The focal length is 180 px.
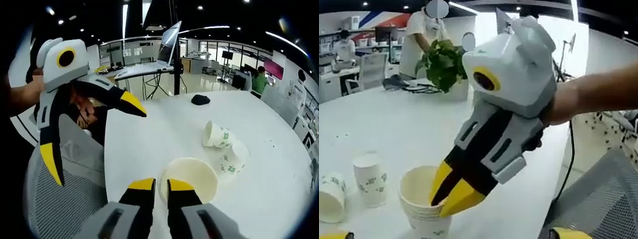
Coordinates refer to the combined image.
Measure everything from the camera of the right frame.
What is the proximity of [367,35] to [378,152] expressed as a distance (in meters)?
5.747

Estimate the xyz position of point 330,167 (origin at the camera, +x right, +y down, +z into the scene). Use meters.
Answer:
(-0.359, 0.104, 0.328)

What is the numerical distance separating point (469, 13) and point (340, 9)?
13.851ft

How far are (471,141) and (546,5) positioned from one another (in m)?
5.711

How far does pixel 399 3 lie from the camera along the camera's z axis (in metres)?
4.669

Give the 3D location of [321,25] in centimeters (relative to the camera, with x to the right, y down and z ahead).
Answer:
(-403.1, -287.5, 310.1)

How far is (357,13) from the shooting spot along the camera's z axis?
4.021 m

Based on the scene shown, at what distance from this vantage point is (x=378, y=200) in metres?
0.262

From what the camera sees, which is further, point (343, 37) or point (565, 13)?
point (565, 13)

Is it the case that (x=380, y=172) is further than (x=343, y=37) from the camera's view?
No

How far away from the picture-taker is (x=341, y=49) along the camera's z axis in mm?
2925

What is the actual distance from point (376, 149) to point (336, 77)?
8.599 ft

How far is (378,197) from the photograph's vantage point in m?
0.259

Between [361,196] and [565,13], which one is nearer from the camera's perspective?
[361,196]

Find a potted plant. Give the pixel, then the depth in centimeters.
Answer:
[445,66], 77.8 centimeters

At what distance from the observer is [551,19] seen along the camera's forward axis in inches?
193.54

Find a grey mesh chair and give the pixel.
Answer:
[620,191]

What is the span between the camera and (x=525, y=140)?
16.0 cm

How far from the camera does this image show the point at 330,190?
0.637 feet
